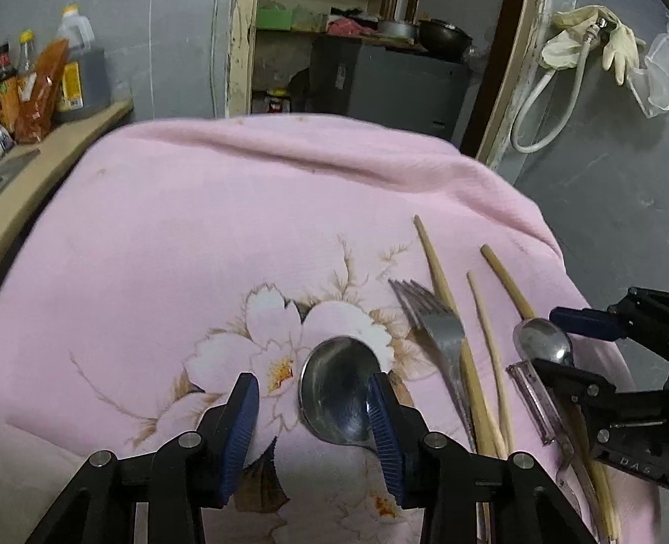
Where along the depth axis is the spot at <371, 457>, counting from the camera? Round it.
~11 cm

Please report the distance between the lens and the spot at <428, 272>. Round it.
~20 cm

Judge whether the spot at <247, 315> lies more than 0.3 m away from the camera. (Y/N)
N

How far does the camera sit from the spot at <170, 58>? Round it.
~44 cm

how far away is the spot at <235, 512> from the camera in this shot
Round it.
~8 cm

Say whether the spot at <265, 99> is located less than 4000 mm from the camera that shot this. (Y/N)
Y

